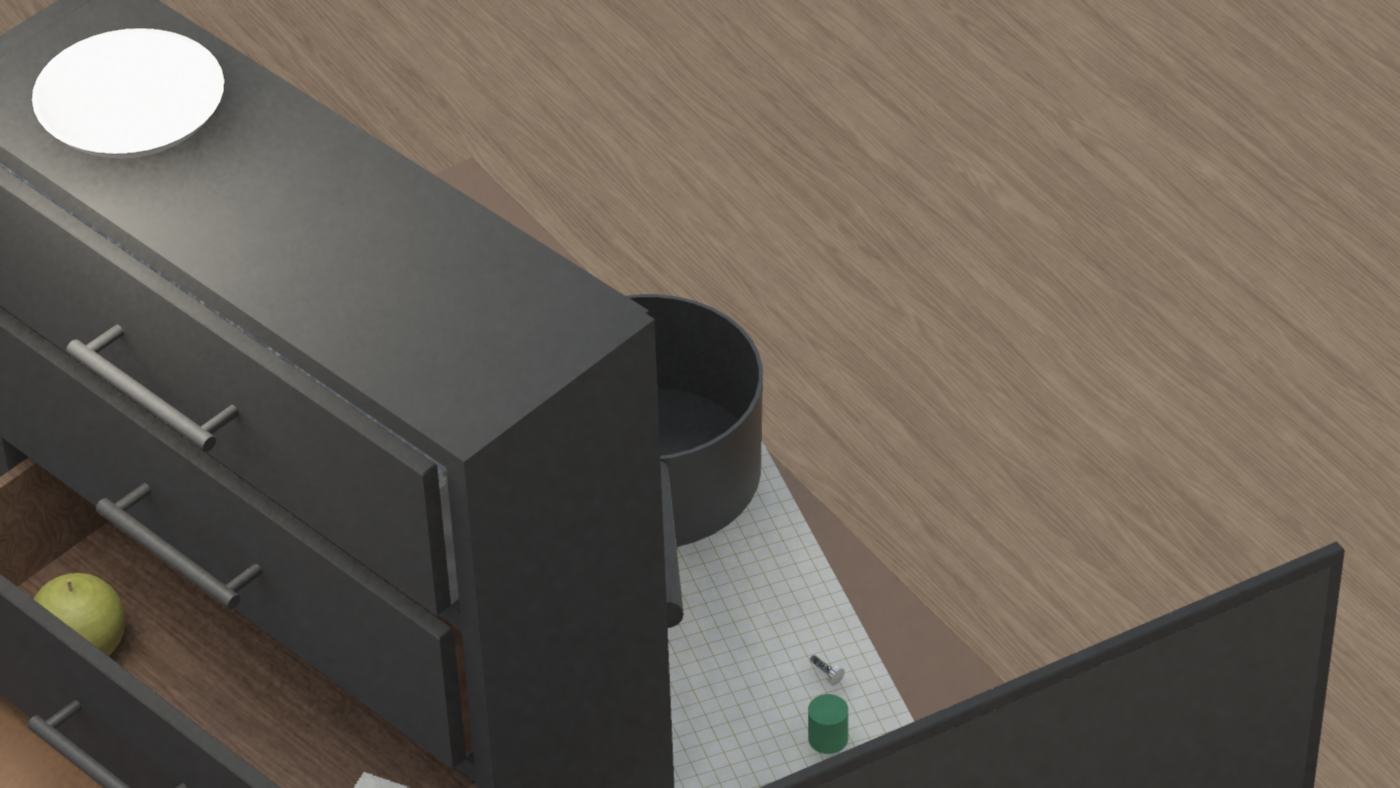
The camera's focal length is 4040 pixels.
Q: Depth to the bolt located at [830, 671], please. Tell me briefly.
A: Estimated at 2.79 m.
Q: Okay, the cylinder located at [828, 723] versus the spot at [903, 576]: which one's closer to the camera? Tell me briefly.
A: The cylinder located at [828, 723] is nearer.
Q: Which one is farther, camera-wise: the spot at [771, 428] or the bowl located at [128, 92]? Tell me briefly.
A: Looks like the spot at [771, 428].
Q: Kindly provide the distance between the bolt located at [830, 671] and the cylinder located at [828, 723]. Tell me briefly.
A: My estimate is 0.06 m.
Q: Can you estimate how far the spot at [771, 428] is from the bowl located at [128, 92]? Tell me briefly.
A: 1.54 m or so.
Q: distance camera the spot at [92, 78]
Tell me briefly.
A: About 2.57 m from the camera.
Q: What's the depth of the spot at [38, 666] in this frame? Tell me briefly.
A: Depth: 2.71 m.
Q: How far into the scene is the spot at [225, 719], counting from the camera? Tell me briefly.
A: Maybe 2.76 m.
